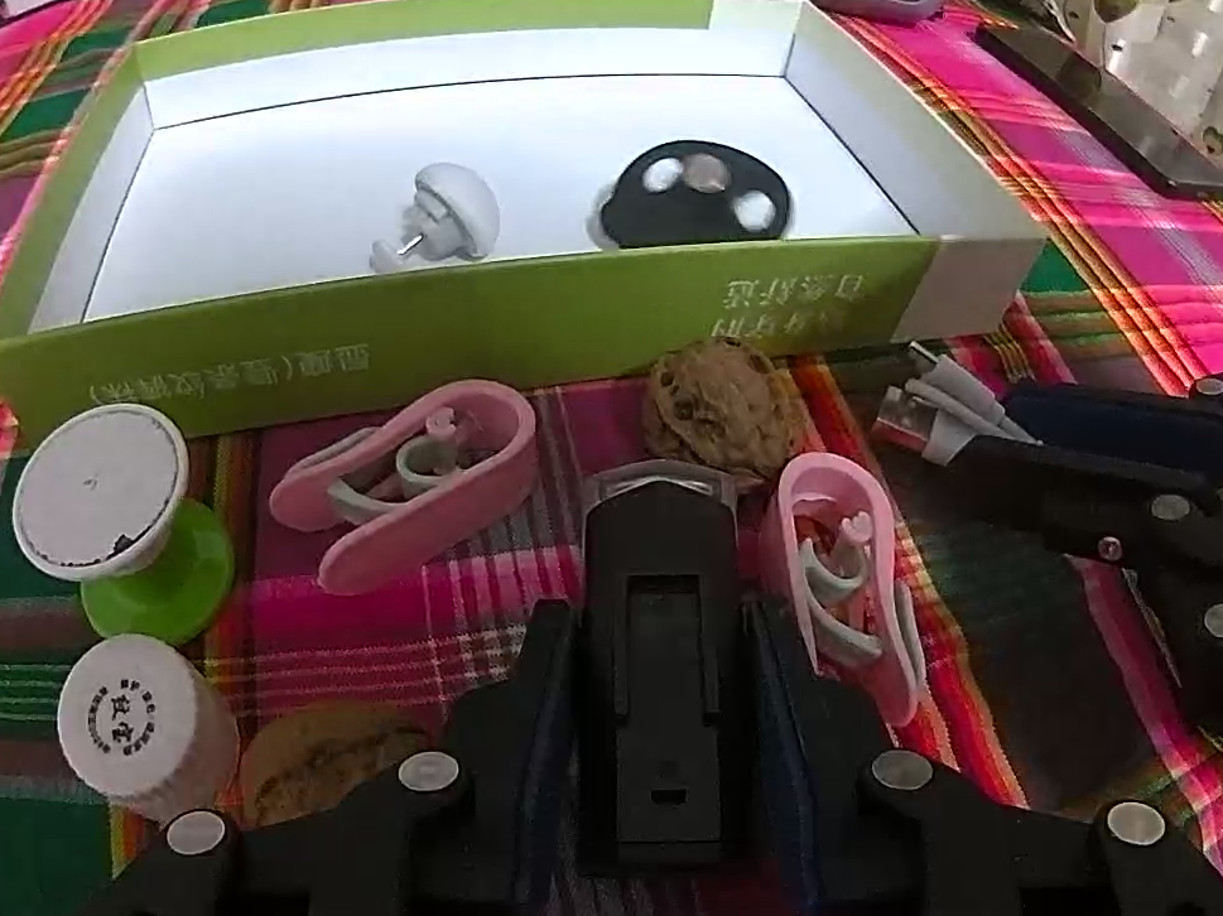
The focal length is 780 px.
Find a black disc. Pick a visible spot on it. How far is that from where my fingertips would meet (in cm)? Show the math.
Where the fingertips would meet: pixel (657, 626), depth ≈ 13.1 cm
Black disc: pixel (692, 193), depth ≈ 18.8 cm
Forward = object depth - fingertip depth = 18.8 - 13.1 = 5.7 cm
Right of the fingertips ≈ 0.9 cm
Down from the fingertips ≈ -9.2 cm
Total distance = √(forward² + right² + down²) = √(5.7² + 0.9² + (-9.2)²) = 10.9 cm
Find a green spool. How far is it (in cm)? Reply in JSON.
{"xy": [130, 528], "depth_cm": 9.7}
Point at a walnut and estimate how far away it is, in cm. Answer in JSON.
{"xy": [717, 408], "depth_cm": 13.8}
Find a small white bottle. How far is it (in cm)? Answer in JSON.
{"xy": [136, 729], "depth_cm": 8.9}
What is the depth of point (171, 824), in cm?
6.3
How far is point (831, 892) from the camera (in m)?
0.066
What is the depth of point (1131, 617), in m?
0.148
